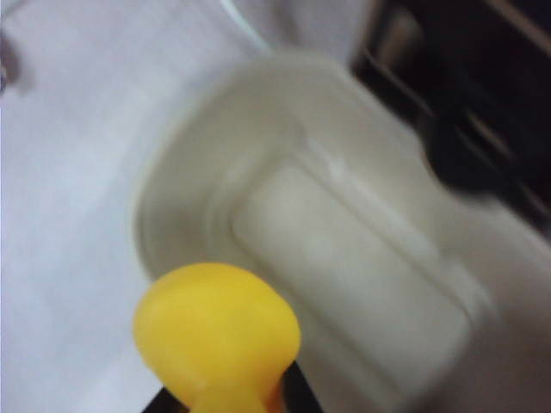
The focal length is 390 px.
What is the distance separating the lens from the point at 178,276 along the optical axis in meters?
0.085

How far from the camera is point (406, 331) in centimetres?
18.9

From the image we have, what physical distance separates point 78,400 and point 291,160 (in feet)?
0.521

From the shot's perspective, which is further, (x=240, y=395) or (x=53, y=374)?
(x=53, y=374)

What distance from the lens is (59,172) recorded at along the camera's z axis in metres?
0.204

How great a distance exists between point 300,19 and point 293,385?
0.183 m

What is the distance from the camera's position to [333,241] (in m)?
0.194

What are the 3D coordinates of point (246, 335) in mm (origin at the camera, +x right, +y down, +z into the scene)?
(-7, 27, 81)

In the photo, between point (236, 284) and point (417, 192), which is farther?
point (417, 192)

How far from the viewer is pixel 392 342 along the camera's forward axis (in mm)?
189

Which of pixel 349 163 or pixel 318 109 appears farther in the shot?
pixel 349 163

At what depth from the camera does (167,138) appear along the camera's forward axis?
0.504 ft

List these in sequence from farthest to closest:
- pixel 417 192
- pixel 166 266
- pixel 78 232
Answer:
pixel 78 232 → pixel 417 192 → pixel 166 266

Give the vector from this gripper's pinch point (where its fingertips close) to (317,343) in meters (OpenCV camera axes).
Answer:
(0.027, 0.030, 0.094)

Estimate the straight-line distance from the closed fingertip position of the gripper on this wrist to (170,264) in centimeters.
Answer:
7.3

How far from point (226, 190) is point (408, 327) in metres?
0.111

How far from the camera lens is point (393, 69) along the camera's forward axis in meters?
0.150

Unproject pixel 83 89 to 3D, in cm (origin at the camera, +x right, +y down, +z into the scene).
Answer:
(-10.3, -6.1, 20.7)

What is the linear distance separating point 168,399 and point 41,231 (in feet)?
0.528

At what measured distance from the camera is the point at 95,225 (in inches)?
7.91

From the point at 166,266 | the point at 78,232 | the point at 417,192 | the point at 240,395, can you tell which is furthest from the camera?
the point at 78,232

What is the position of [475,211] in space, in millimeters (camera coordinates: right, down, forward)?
(78, 2, 157)

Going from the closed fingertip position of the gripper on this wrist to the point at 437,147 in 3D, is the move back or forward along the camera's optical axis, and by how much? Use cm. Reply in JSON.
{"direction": "forward", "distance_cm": 3.2}

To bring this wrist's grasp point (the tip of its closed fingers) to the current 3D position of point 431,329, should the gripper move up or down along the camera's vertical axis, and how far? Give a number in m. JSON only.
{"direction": "down", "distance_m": 0.023}

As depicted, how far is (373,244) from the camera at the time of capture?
0.193 m

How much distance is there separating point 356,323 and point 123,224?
0.416 ft

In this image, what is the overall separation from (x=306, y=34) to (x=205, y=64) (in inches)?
2.18
